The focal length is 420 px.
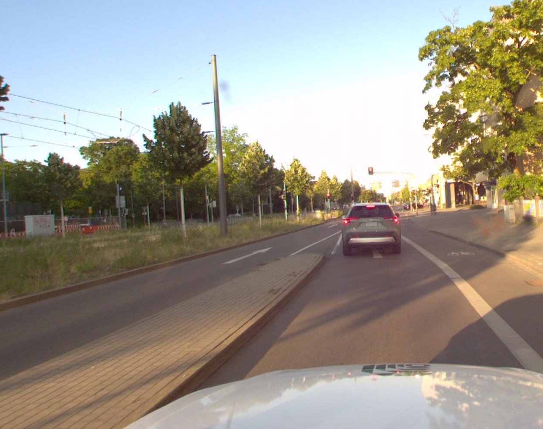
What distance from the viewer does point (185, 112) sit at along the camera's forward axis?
20.1 meters

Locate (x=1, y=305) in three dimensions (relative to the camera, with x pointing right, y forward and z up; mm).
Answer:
(-4362, 8834, -1529)

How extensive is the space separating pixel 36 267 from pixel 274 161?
18.0 metres

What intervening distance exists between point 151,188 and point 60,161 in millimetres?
9750

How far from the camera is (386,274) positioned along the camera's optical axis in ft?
29.8

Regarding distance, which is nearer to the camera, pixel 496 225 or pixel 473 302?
pixel 473 302

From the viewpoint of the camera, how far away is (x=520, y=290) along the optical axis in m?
6.42

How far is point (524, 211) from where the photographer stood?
1894 centimetres

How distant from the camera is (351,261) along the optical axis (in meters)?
11.7

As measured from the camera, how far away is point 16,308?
353 inches

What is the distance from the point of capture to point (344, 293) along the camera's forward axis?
7428 mm

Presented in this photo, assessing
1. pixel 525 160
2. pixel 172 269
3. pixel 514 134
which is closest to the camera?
pixel 172 269

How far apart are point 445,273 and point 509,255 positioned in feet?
8.92

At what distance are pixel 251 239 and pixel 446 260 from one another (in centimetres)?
1237

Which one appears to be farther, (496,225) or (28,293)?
(496,225)

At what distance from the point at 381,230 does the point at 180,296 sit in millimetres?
5994

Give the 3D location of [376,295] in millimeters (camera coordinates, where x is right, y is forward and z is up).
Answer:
(1833, 7139, -1397)

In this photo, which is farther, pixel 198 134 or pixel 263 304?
pixel 198 134

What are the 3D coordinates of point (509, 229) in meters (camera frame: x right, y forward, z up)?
(10.26, 16.24, -0.69)

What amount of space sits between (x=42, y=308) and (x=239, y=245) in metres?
10.9

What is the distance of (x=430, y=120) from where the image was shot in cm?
2577

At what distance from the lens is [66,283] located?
10.8 meters

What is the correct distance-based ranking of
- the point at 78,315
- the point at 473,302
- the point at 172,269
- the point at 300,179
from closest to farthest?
1. the point at 473,302
2. the point at 78,315
3. the point at 172,269
4. the point at 300,179
